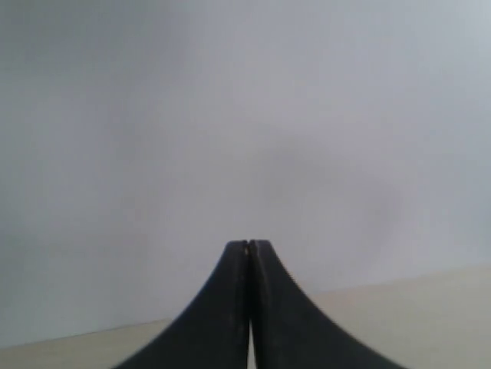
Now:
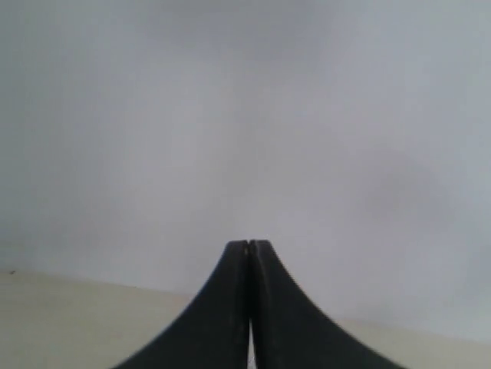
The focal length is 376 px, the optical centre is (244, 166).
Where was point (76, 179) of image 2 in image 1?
out of view
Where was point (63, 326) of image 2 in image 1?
out of view
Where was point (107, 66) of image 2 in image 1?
out of view
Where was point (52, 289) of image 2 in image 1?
out of view
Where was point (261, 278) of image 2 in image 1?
on the gripper
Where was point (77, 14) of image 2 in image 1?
out of view
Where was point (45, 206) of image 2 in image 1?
out of view
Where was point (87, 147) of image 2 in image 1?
out of view
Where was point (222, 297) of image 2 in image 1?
on the gripper
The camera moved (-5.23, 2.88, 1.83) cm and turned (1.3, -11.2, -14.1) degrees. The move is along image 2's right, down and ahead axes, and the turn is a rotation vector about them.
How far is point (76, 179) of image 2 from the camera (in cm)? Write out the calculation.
In image 1: out of view, so can't triangulate
Depth by eye: about 58.2 cm
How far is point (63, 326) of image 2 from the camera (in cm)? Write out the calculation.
In image 1: out of view, so can't triangulate
Depth by eye: about 53.4 cm
